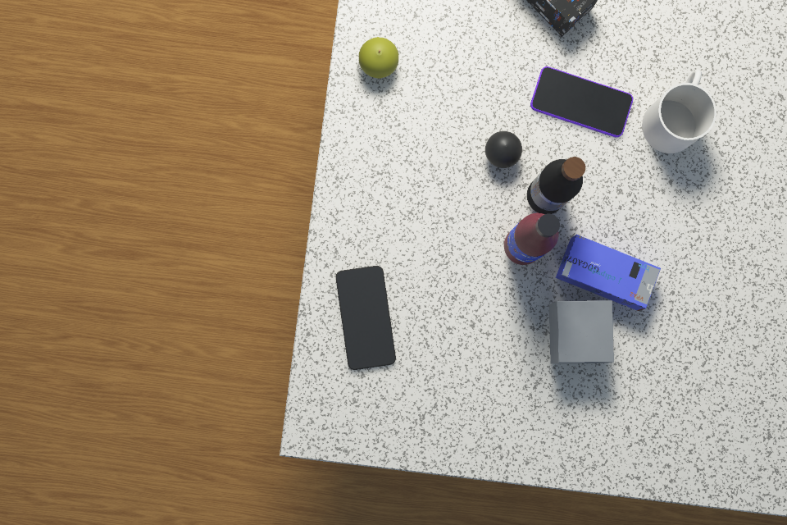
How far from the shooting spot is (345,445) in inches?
70.08

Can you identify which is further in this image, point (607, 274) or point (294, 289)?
point (294, 289)

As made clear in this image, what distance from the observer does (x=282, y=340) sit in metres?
2.469

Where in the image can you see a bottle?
[556, 184]

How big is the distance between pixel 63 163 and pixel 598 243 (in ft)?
4.068

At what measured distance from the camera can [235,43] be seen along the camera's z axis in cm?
253.2

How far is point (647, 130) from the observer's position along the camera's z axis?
5.994ft

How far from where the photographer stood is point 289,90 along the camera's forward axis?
99.45 inches

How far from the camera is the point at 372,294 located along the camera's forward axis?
1.798 meters

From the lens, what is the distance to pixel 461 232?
5.978ft

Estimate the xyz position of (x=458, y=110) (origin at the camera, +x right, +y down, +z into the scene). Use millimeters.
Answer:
(101, -236, 1842)

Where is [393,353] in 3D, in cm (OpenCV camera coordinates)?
(-0.1, 13.8, 178.9)

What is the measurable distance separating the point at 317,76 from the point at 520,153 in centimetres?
84.7

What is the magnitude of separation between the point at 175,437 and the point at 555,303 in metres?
1.011

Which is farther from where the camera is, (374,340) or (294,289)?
(294,289)

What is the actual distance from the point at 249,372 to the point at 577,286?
88.4cm

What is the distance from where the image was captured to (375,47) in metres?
1.790
